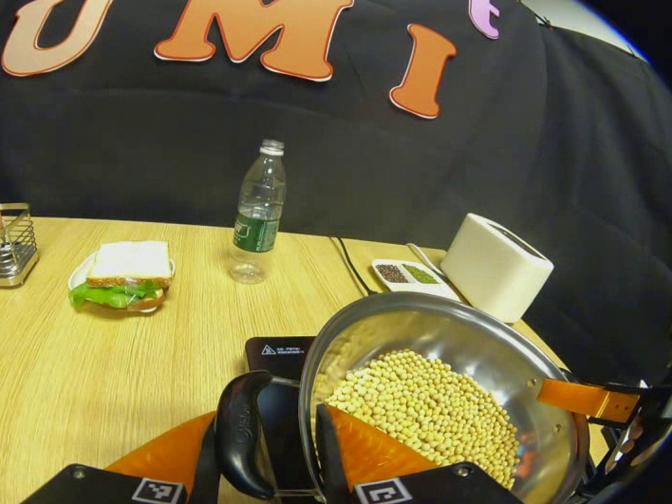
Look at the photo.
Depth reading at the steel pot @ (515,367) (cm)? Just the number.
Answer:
23
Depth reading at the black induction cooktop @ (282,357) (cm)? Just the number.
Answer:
26
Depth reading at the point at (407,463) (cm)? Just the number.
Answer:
8
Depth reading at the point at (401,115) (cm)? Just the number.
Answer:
63
